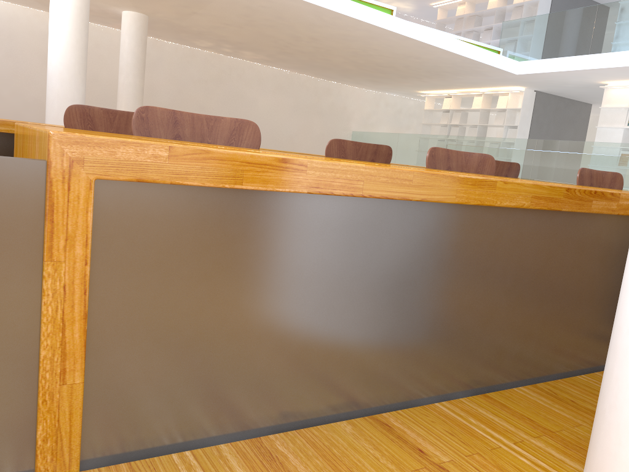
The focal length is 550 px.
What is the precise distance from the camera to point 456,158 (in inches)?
86.9

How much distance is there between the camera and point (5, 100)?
985 cm

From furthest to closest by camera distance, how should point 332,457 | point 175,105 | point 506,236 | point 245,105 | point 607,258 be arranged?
point 245,105 > point 175,105 > point 607,258 > point 506,236 > point 332,457

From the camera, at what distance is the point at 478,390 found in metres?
1.06

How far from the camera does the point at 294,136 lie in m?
13.0

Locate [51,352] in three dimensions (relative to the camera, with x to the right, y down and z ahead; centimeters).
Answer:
(-31, 14, 63)

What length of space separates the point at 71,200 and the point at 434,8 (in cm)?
1395

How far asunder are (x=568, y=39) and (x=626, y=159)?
21.4 ft

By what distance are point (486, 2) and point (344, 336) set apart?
13100mm

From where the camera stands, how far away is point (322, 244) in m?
0.81

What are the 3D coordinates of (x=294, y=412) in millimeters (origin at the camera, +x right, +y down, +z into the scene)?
(-30, 272, 841)

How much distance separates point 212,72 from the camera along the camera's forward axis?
11.7 m

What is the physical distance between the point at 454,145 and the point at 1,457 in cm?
399

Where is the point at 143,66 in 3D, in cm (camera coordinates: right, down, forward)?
(-293, -290, 935)

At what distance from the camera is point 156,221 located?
68 cm

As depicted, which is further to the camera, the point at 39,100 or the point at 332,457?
the point at 39,100

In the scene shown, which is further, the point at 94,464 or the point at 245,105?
the point at 245,105

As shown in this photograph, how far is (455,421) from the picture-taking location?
92cm

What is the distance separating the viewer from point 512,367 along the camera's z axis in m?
1.10

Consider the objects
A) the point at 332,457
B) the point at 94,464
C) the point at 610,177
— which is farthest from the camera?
the point at 610,177

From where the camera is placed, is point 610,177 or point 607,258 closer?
point 607,258

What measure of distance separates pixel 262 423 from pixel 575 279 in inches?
29.2

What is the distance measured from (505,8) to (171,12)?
6.76m
